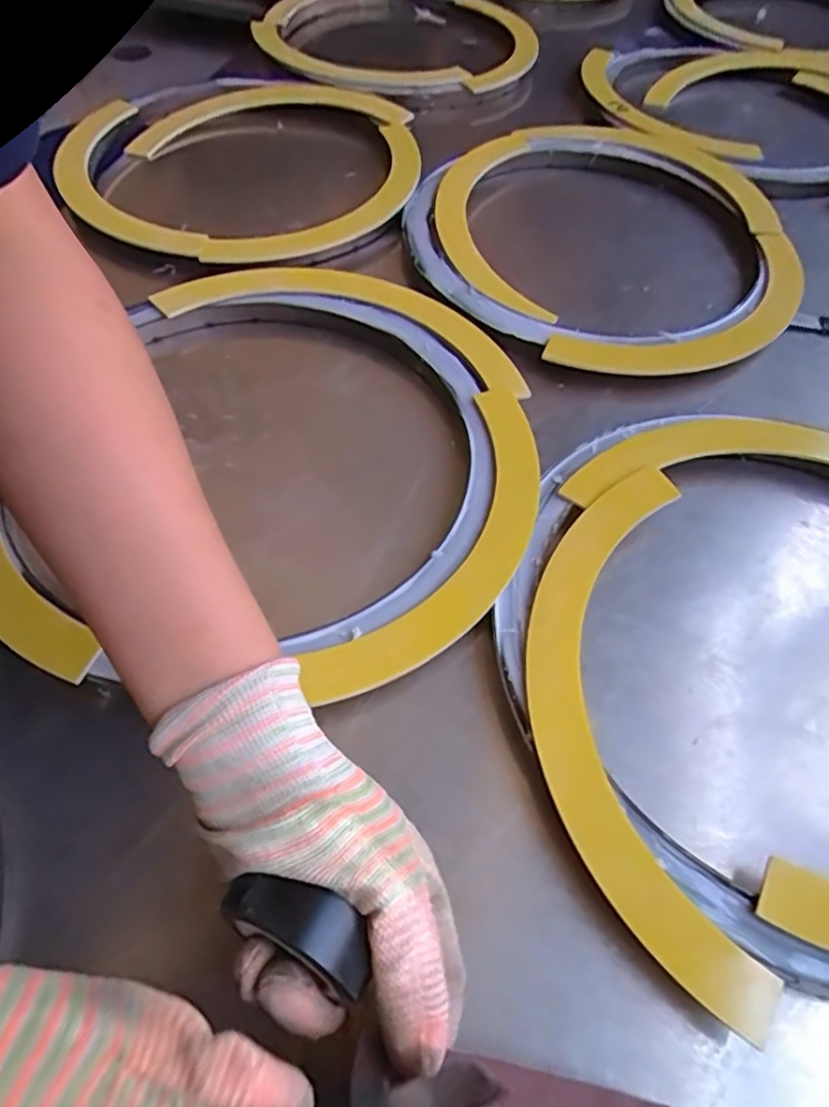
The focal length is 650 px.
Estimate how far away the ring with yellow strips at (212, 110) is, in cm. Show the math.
Endpoints: (61, 196), (421, 156)
Real size ≈ 35.4 cm
Size in the image = √((421 − 61)² + (196 − 156)²) = 362 px
Distance from the camera = focal length × real size / size in the image = 650 × 35.4 / 362 = 63.6 cm
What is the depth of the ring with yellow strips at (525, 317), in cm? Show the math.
Endpoints: (409, 250), (796, 250)
Real size ≈ 34.4 cm
Size in the image = 796 − 409 = 387 px
Distance from the camera = focal length × real size / size in the image = 650 × 34.4 / 387 = 57.8 cm
